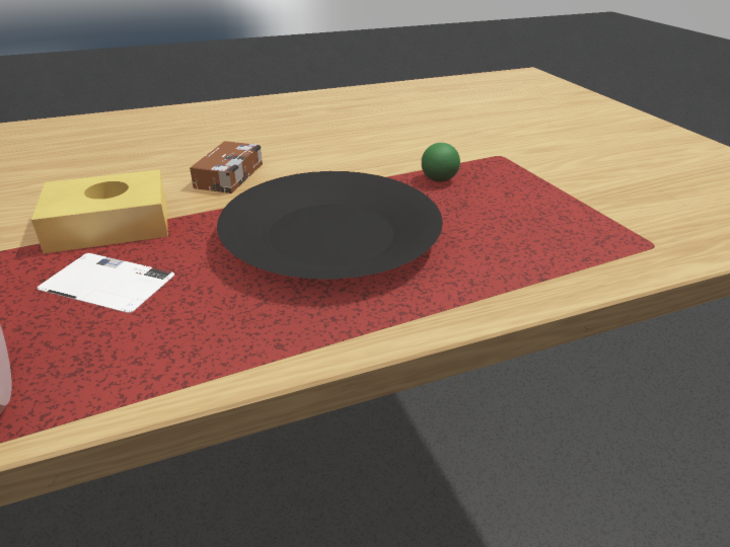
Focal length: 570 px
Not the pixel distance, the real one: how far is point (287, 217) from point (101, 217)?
153 millimeters

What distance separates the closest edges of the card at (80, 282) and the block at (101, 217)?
11 millimeters

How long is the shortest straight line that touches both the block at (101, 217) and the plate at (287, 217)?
46 millimeters

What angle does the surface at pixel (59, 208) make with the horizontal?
0°

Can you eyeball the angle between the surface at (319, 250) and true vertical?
90°

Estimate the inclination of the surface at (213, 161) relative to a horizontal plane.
0°

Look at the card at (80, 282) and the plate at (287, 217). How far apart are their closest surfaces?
44 millimeters

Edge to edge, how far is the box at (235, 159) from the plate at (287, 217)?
37 millimeters

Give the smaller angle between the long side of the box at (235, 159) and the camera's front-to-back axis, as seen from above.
15°

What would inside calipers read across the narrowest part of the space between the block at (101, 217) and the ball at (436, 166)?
251 millimeters

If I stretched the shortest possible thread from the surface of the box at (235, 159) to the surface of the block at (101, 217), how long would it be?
33 millimeters

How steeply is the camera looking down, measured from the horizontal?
34°

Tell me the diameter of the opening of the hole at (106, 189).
36 millimeters

